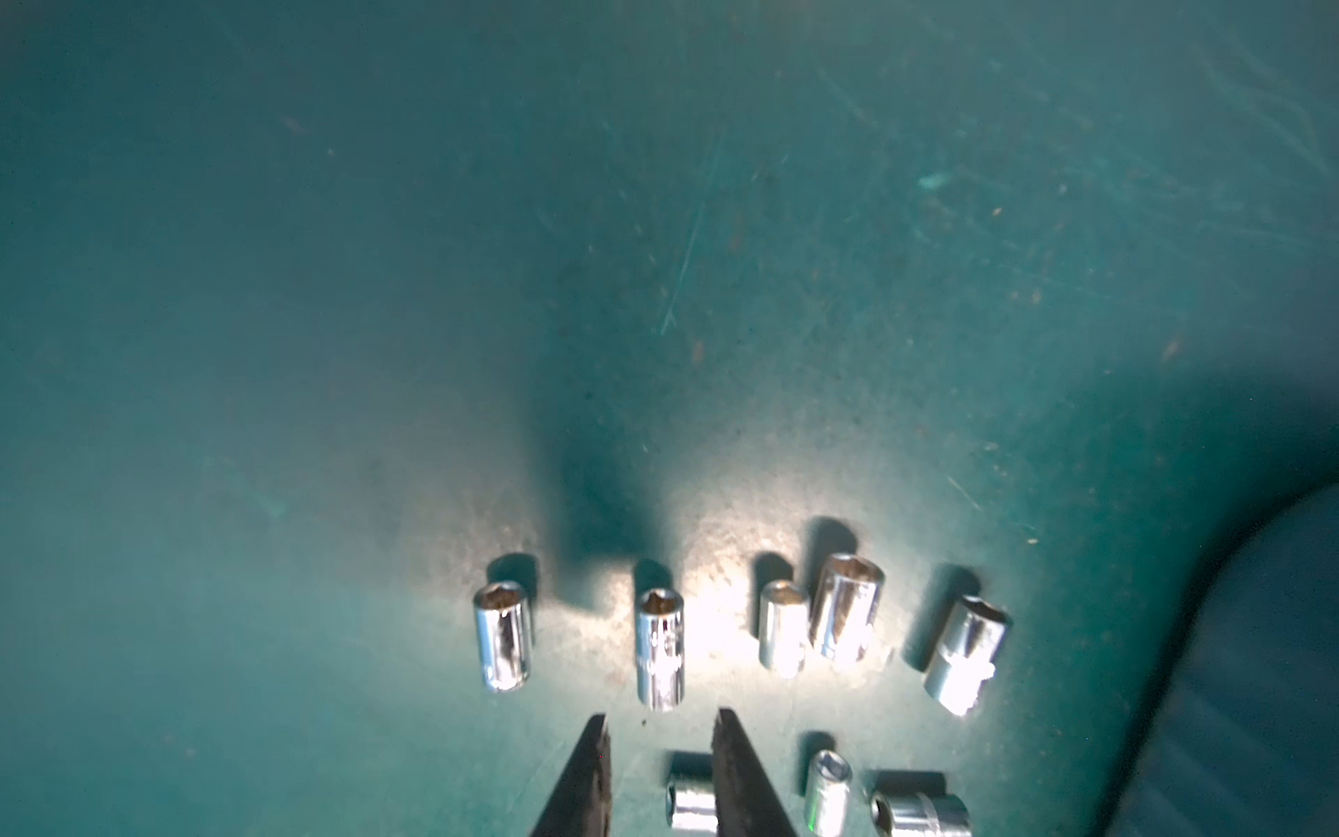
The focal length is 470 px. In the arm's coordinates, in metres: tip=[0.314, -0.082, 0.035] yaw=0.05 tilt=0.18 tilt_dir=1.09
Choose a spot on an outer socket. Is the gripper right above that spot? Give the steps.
Outer socket: pixel (657, 602)
Going straight down, the gripper lands at: (658, 641)
Gap right in the picture: about 0.000 m
Gap up in the picture: about 0.009 m
Picture right, in the arm's axes = (cos(yaw), sin(yaw)) = (cos(0.05), sin(0.05)) = (0.999, 0.050)
Picture up, in the arm's axes = (-sin(yaw), cos(yaw)) = (-0.050, 0.999)
Move = gap right * picture right + gap up * picture up = 0.000 * (0.999, 0.050) + 0.009 * (-0.050, 0.999) = (0.000, 0.009) m
Goal = tip + move = (0.314, -0.082) + (0.000, 0.009) = (0.314, -0.073) m
Length of the move = sqrt(0.000^2 + 0.009^2) = 0.009 m
Lined up (within 0.02 m)? 0.009 < 0.02, so yes
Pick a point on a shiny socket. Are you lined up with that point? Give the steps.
Shiny socket: pixel (499, 602)
Going straight down, the gripper lands at: (658, 641)
Gap right in the picture: about -0.035 m
Gap up in the picture: about 0.013 m
Picture right, in the arm's axes = (cos(yaw), sin(yaw)) = (cos(0.05), sin(0.05)) = (0.999, 0.050)
Picture up, in the arm's axes = (-sin(yaw), cos(yaw)) = (-0.050, 0.999)
Move = gap right * picture right + gap up * picture up = -0.035 * (0.999, 0.050) + 0.013 * (-0.050, 0.999) = (-0.036, 0.011) m
Goal = tip + move = (0.314, -0.082) + (-0.036, 0.011) = (0.278, -0.071) m
Length of the move = sqrt((-0.036)^2 + 0.011^2) = 0.038 m
Lined up (within 0.02 m)? 0.038 >= 0.02, so no
